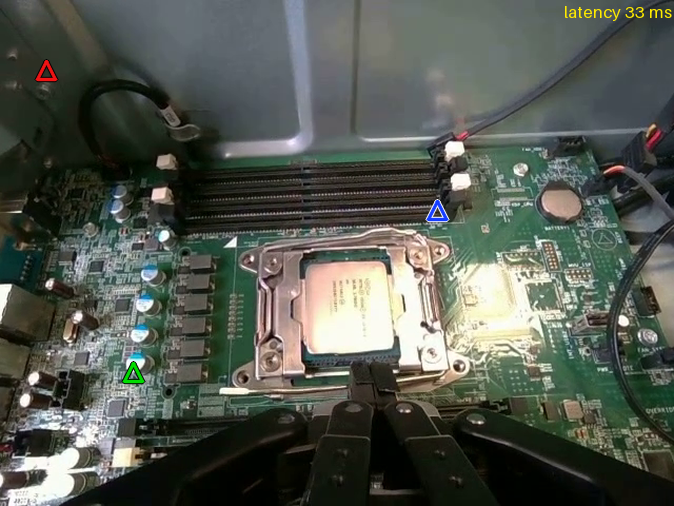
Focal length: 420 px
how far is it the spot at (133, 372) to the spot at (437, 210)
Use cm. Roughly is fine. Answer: 16 cm.
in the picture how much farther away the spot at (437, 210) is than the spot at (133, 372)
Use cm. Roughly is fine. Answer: 3 cm.
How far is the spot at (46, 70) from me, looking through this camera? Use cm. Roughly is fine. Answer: 18 cm.
